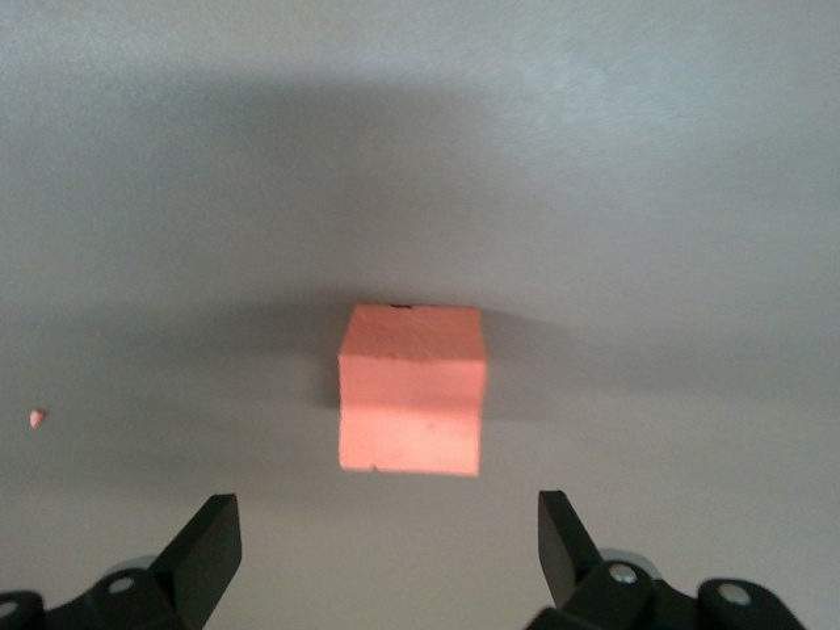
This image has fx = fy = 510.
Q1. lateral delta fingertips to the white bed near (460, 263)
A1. No white bed in view, so I can't say.

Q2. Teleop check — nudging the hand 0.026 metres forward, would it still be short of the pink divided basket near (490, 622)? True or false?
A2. I don't see any pink divided basket in this image.

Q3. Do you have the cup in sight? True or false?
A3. False.

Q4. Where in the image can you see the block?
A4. (410, 389)

